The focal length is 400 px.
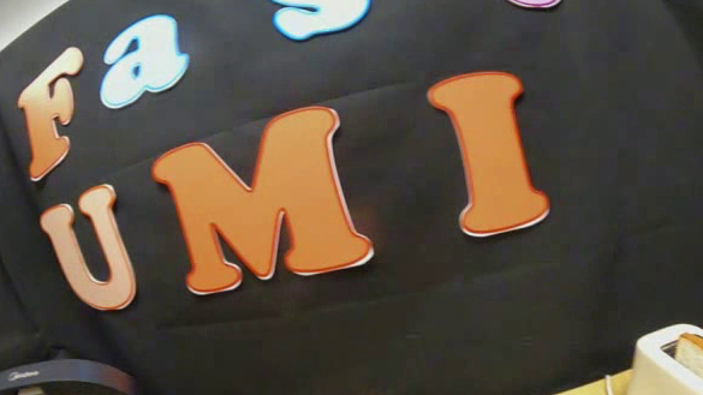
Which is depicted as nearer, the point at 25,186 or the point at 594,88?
the point at 594,88

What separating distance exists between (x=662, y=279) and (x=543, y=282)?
0.933 feet

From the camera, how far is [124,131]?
0.695 meters

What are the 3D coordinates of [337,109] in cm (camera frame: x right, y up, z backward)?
(-2.3, 17.2, -64.6)

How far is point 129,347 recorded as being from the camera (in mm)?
739

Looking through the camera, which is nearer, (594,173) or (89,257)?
(594,173)

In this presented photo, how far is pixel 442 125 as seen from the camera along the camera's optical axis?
628 mm

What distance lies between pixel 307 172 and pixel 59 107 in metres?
0.675

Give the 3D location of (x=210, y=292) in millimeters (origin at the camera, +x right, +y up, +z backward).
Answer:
(-269, -202, -679)

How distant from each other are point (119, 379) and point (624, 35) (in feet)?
3.356

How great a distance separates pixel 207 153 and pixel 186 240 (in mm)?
192

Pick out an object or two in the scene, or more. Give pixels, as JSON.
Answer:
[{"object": "white toaster", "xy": [683, 390]}]

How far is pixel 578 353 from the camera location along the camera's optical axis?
0.595m

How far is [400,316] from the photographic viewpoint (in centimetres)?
64.3

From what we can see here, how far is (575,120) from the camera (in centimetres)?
59.4

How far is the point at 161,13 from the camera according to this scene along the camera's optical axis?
2.243 feet

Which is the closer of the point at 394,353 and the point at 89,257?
the point at 394,353

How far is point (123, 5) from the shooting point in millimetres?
697
